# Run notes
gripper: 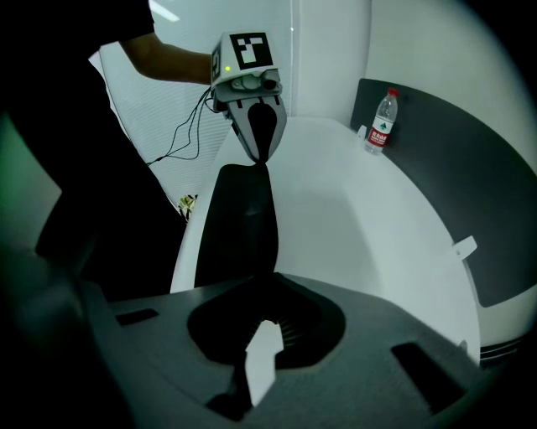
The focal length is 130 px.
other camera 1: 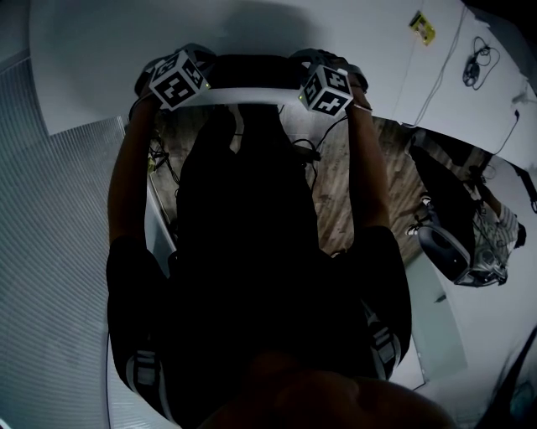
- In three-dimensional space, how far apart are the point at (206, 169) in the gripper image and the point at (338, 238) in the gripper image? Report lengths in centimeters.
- 106.5 centimetres
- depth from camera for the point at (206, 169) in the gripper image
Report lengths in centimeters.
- 95.1 centimetres
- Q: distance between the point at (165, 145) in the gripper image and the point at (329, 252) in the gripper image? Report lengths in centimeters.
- 118.9 centimetres
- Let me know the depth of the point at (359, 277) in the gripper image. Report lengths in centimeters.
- 13.9 centimetres
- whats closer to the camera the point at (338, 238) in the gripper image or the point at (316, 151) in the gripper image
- the point at (338, 238) in the gripper image
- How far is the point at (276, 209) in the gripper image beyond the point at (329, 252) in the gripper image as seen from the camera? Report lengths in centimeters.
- 5.3 centimetres
